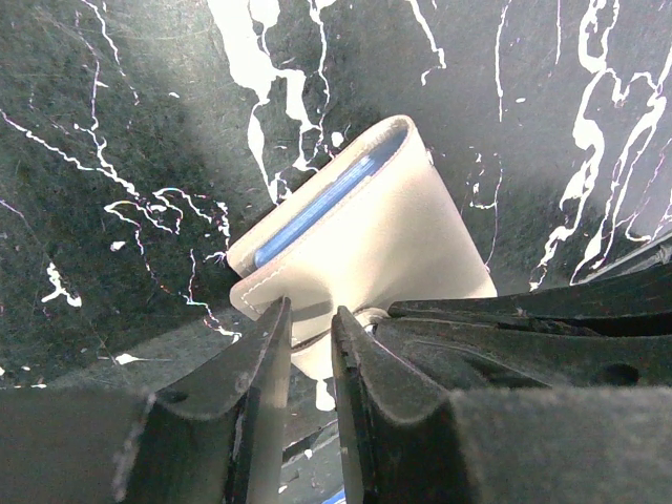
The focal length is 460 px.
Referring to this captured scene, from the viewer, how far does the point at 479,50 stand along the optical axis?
15.3 centimetres

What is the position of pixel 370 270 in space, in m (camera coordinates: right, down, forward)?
(0.012, 0.006, 0.157)

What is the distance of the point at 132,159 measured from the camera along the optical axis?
0.12 m

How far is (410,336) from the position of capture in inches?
5.84

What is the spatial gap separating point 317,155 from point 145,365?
91 millimetres

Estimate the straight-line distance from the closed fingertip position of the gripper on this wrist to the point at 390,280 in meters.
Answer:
0.03

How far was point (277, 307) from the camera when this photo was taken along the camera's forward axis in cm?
13.7

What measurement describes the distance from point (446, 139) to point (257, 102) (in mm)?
75

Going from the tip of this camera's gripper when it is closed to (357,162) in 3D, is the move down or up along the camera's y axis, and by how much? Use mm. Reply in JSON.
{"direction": "up", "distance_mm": 48}

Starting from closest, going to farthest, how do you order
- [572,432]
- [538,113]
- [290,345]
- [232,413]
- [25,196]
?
1. [572,432]
2. [232,413]
3. [25,196]
4. [290,345]
5. [538,113]

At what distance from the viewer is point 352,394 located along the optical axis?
8.5 centimetres

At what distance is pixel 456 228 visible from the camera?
17.0 cm

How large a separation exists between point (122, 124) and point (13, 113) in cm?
2.3

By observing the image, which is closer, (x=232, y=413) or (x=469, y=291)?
(x=232, y=413)

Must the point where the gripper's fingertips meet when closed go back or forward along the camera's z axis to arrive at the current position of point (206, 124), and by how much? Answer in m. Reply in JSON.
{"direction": "back", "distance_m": 0.029}

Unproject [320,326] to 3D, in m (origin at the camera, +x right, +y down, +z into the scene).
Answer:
(-0.006, 0.027, 0.162)

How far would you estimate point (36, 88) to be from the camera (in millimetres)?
97

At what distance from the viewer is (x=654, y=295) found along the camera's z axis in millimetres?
105

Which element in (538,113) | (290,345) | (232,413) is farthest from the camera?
(538,113)

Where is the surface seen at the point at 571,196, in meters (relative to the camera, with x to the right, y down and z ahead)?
(0.116, -0.027, 0.228)

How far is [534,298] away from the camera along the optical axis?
0.420 ft

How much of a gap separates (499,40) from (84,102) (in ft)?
0.43

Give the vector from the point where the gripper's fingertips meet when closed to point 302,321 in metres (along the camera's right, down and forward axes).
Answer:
(-0.002, 0.005, 0.009)

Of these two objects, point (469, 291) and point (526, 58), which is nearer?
point (526, 58)

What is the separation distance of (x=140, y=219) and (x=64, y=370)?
0.06 metres

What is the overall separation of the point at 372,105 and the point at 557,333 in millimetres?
84
